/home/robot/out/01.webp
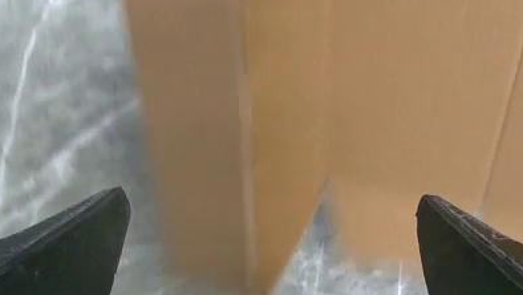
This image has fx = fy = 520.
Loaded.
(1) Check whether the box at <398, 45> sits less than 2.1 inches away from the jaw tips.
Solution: no
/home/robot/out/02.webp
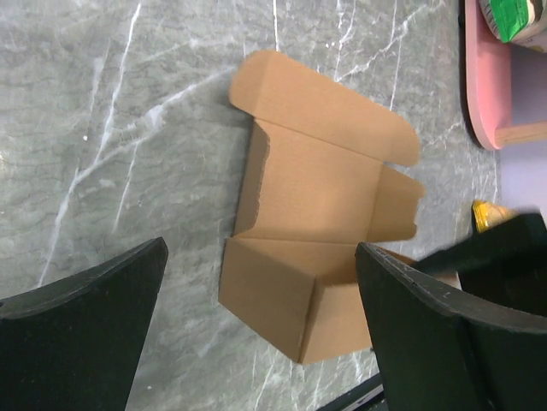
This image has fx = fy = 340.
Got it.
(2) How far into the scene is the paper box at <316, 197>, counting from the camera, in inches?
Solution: 11.6 inches
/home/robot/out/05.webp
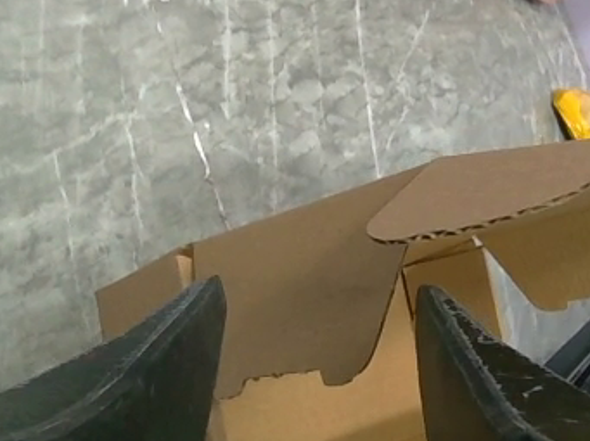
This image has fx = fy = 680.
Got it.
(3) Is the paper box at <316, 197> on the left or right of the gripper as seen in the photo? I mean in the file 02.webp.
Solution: right
